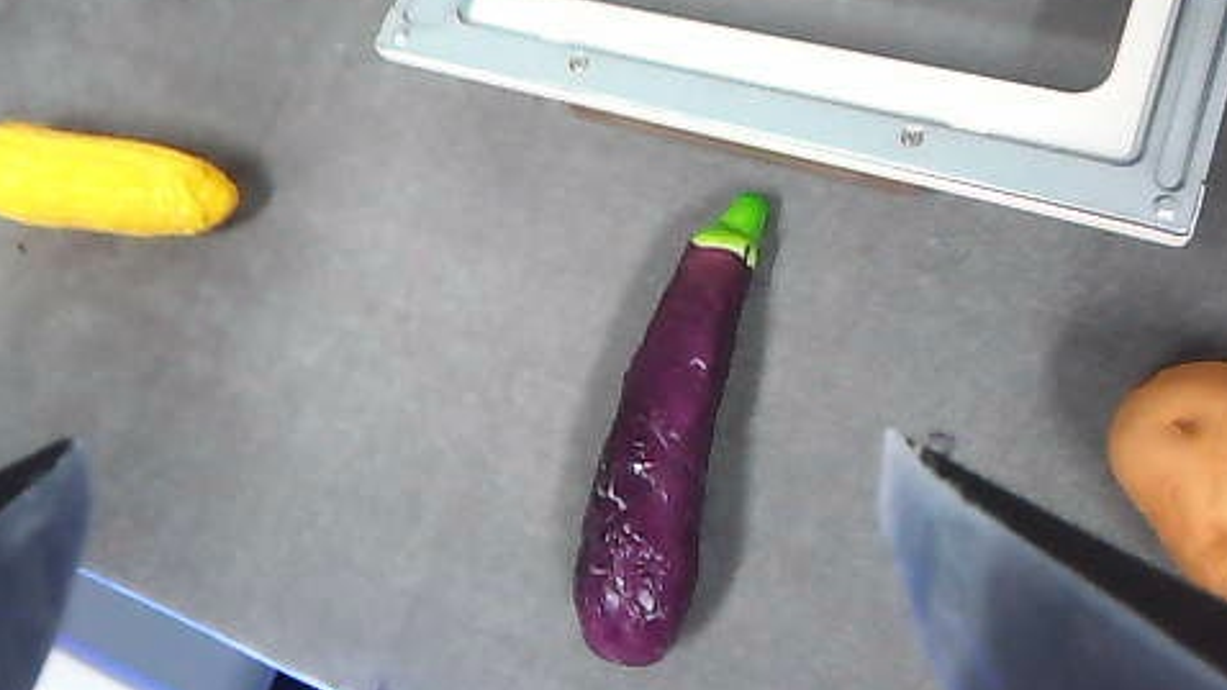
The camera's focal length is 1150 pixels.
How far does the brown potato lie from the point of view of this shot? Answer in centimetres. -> 32.4 centimetres
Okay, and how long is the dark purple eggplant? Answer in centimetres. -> 15.5 centimetres
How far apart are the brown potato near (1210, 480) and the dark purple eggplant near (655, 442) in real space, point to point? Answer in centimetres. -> 15.9 centimetres
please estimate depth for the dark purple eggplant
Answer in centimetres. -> 38.7 centimetres
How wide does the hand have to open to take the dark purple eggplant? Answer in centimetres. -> 3.4 centimetres
